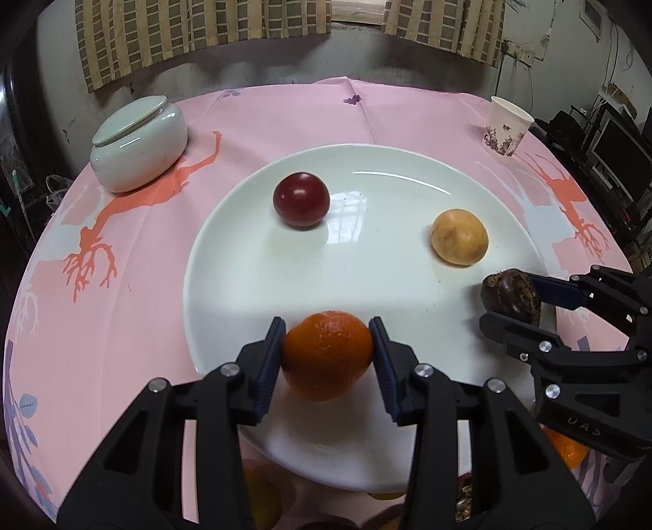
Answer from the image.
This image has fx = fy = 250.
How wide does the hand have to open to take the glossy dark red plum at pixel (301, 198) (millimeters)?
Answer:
A gripper closing on the glossy dark red plum at pixel (301, 198) needs an opening of about 39 mm.
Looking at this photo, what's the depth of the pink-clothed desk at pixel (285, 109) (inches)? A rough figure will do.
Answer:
Relative to the camera, the pink-clothed desk at pixel (285, 109) sits at a depth of 12 in.
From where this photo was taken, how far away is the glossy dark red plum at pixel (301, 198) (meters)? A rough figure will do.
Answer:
The glossy dark red plum at pixel (301, 198) has a depth from the camera of 0.17 m.
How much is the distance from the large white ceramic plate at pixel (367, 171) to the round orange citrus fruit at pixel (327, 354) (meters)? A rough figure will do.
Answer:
The 3D distance between the large white ceramic plate at pixel (367, 171) and the round orange citrus fruit at pixel (327, 354) comes to 0.17 m.
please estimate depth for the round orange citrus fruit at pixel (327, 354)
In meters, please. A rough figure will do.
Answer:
In this image, the depth of the round orange citrus fruit at pixel (327, 354) is roughly 0.09 m.
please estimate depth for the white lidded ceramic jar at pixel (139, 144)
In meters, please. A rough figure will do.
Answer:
From where the picture was taken, the white lidded ceramic jar at pixel (139, 144) is about 0.19 m away.
